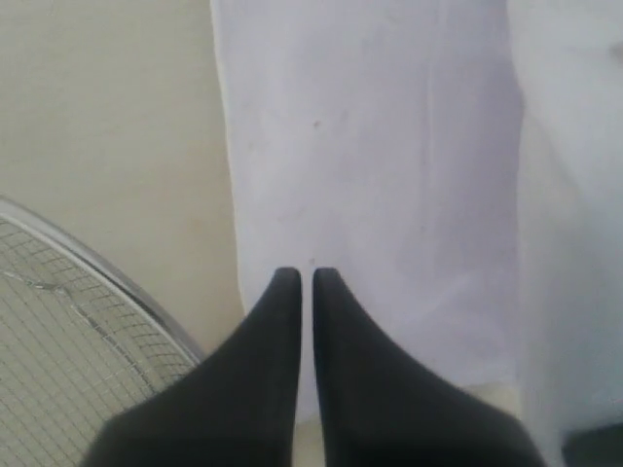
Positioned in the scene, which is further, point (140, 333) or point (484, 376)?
point (484, 376)

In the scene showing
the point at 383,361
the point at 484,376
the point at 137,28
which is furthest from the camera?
the point at 484,376

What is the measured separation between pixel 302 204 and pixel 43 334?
13.8 centimetres

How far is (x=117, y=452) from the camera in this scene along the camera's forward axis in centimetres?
5.4

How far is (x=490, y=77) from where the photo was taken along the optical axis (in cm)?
26.0

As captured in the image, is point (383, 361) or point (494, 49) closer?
point (383, 361)

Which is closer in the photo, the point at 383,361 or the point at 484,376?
the point at 383,361

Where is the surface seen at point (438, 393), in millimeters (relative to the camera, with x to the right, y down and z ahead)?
(19, 27, 71)

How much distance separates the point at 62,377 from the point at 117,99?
0.136 metres

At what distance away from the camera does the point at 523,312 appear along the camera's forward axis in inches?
10.87

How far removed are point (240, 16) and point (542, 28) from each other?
16.0cm

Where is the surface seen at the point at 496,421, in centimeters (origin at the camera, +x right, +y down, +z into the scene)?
(2.4, 2.7, 6.3)

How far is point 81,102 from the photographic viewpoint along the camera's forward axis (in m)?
0.222

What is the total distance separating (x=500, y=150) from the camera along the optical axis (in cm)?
26.7

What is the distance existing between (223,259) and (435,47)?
6.14 inches

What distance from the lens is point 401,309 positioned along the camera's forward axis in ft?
0.872

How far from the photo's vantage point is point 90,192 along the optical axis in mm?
228

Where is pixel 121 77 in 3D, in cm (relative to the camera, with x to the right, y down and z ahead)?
(-8.8, -6.3, 22.5)

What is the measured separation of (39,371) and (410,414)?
225 millimetres

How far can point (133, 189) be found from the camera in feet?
0.760

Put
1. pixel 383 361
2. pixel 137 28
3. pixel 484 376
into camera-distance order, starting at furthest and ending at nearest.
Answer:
pixel 484 376
pixel 137 28
pixel 383 361

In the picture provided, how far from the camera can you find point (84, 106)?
8.78 inches

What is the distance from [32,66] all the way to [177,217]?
92 mm
